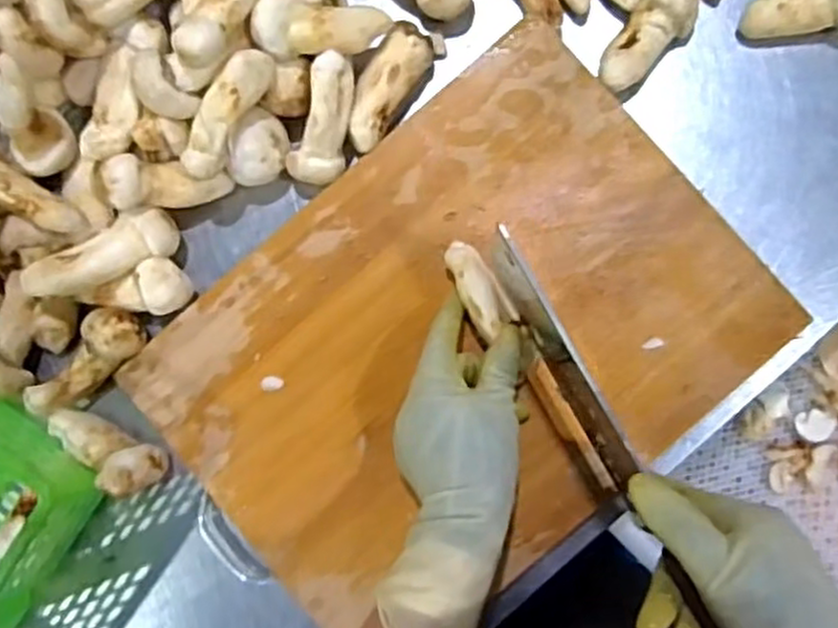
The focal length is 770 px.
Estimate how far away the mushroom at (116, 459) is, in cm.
50.9
